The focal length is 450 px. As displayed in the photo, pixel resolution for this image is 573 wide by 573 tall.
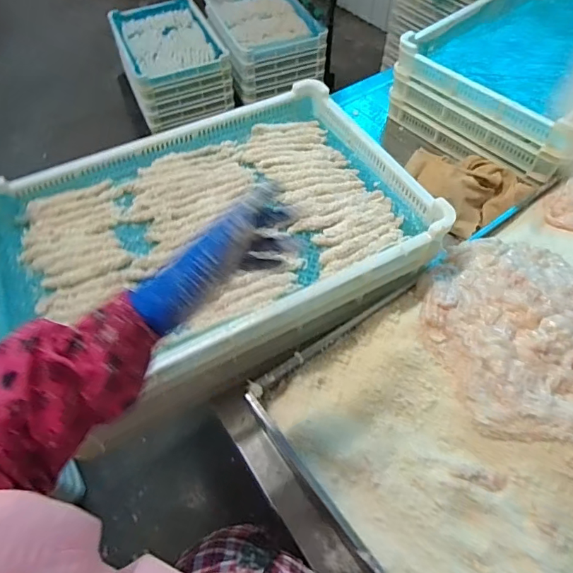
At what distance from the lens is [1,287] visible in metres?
0.570

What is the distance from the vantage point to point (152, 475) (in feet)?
4.695

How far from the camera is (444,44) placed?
932 millimetres

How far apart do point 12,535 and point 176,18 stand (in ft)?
7.810

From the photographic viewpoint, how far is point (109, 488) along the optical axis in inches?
54.51

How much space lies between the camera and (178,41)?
2010 millimetres

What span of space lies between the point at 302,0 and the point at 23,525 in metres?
2.403

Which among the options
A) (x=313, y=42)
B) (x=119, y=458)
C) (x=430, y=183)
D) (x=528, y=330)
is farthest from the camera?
(x=313, y=42)

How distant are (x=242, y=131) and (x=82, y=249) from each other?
0.343 meters

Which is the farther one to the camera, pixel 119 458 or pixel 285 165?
pixel 119 458

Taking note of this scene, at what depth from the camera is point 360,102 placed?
108.0 cm

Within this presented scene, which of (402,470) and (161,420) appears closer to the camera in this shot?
(402,470)

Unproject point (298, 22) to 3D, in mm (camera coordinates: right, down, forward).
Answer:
(59, -1286, 2101)

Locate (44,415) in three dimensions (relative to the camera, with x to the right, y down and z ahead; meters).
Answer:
(-0.174, 0.092, 0.330)

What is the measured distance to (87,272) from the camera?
61.6cm

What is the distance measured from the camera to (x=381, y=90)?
3.601 ft

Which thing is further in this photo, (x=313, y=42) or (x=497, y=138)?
(x=313, y=42)

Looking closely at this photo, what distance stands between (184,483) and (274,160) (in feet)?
3.665

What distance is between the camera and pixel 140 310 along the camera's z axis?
34.5 centimetres

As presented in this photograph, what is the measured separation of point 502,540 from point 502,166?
2.069ft

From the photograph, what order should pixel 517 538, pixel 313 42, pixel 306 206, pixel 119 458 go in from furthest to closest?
pixel 313 42
pixel 119 458
pixel 306 206
pixel 517 538

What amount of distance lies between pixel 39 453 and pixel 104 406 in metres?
0.053

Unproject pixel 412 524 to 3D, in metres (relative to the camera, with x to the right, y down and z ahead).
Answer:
(0.137, 0.255, 0.511)
